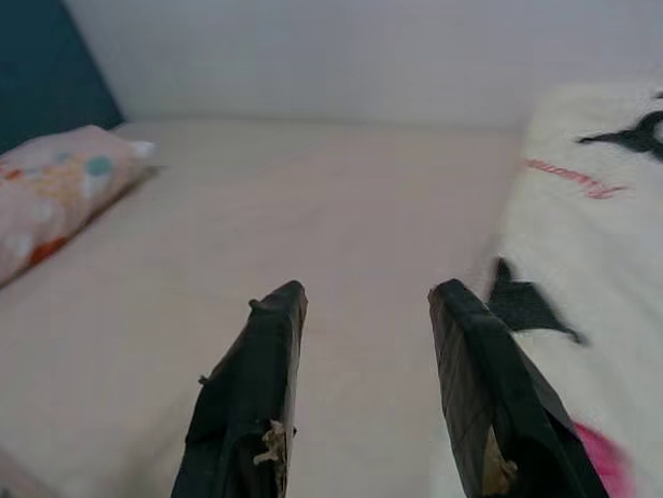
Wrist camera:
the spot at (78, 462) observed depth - 494 millimeters.
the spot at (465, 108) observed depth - 876 millimeters.
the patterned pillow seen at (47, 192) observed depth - 832 millimeters.
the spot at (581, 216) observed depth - 556 millimeters.
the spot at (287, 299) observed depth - 93 millimeters.
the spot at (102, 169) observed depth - 884 millimeters.
